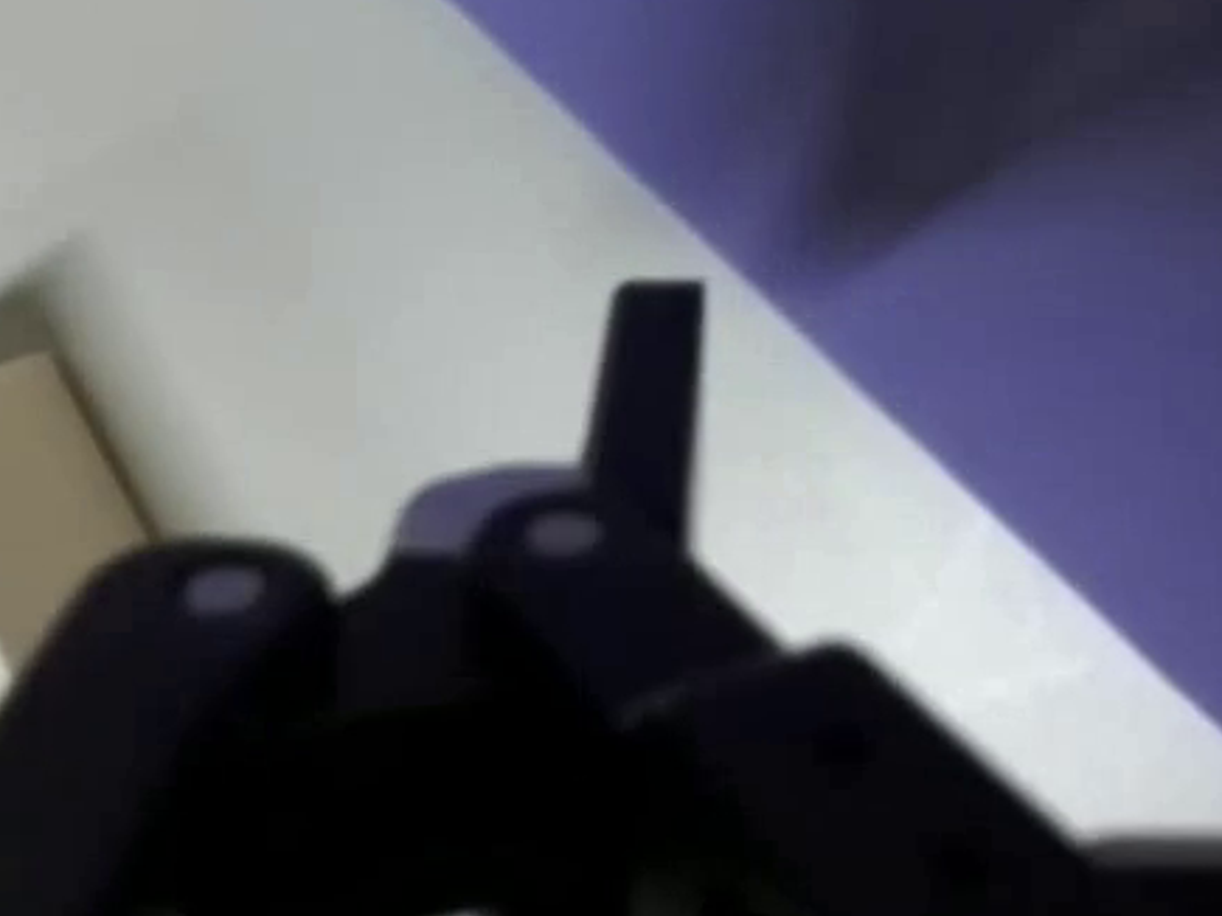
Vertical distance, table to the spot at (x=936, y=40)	0 millimeters
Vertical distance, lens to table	184 millimeters
